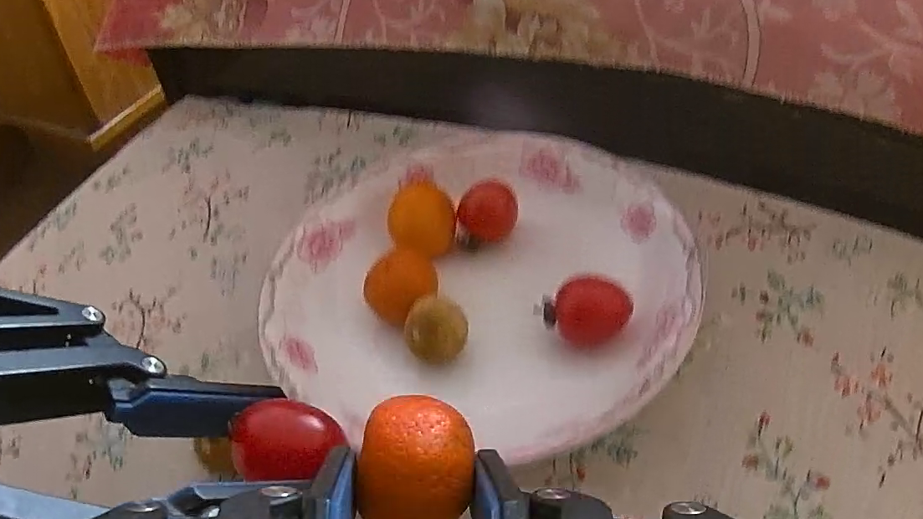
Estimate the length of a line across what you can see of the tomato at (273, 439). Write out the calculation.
Real size ≈ 3.4 cm
Edges: (230, 439), (346, 439)
Apparent size = 346 - 230 = 116 px
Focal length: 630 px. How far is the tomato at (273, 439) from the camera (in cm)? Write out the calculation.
Depth = focal length · real size / apparent size = 630 · 3.4 / 116 = 18.5 cm
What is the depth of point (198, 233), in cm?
35.6
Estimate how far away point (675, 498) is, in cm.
20.1
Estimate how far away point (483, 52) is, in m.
0.326
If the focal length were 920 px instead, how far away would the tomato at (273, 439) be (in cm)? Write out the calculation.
Depth = focal length · real size / apparent size = 920 · 3.4 / 116 = 27.0 cm
